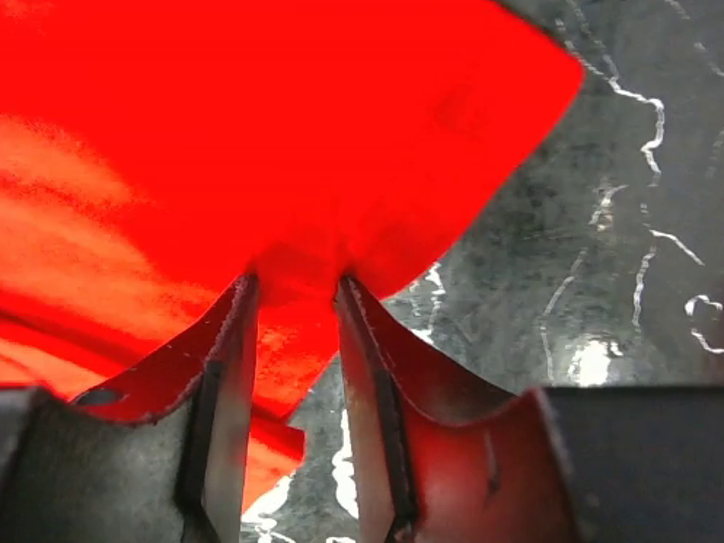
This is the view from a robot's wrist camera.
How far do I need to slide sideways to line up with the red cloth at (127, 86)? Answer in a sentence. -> Compared with the fingertips, the red cloth at (127, 86) sits off to the side by 3.7 cm to the left.
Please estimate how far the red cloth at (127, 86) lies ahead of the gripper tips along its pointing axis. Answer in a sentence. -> Along the tool axis, the red cloth at (127, 86) sits beyond the tool tip by 2.3 cm.
